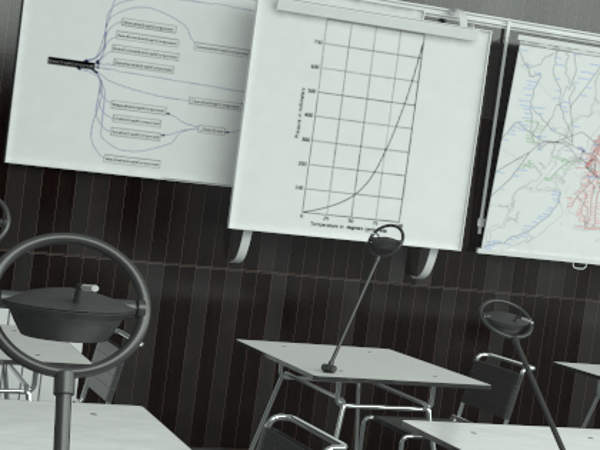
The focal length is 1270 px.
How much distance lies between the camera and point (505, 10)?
6469 mm

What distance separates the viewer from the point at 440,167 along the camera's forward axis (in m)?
6.15

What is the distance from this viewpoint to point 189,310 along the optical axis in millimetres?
6010

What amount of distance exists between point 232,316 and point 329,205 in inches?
28.2

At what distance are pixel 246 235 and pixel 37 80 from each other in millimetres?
1176

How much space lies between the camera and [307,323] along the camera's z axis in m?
6.21

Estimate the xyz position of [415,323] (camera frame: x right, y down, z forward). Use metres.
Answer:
(0.58, 0.50, 6.41)

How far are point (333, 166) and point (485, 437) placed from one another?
105 inches

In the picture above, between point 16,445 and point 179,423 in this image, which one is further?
point 179,423

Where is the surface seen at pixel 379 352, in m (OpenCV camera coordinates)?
(0.33, 0.53, 5.27)

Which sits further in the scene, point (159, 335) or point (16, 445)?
point (159, 335)

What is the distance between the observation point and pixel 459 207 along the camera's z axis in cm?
619

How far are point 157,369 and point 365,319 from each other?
107 cm

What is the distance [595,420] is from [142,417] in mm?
4149

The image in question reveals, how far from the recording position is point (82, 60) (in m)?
5.74

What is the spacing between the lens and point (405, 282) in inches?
251

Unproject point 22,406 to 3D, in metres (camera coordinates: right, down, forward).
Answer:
(-0.70, 0.46, 3.19)

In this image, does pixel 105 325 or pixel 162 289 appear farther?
pixel 162 289

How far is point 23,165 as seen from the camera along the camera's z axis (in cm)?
571

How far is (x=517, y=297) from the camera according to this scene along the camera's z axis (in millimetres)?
6592

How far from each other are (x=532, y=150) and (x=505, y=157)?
155 mm

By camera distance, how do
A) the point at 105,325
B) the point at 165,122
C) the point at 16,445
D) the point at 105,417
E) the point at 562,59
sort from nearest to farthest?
the point at 105,325, the point at 16,445, the point at 105,417, the point at 165,122, the point at 562,59

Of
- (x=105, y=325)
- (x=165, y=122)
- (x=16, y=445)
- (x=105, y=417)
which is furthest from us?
(x=165, y=122)
